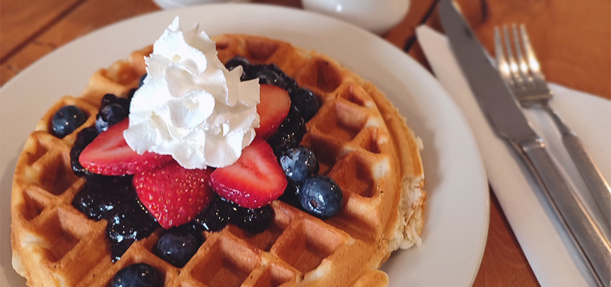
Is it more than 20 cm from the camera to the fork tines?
yes
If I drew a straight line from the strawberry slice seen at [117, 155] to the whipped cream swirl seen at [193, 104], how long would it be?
3.8 cm
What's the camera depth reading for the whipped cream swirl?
23.5 cm
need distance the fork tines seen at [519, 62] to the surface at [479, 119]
5.4 cm
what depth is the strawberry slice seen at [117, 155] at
24.1 cm
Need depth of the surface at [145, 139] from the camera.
23.6 cm
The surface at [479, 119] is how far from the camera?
32.1 cm
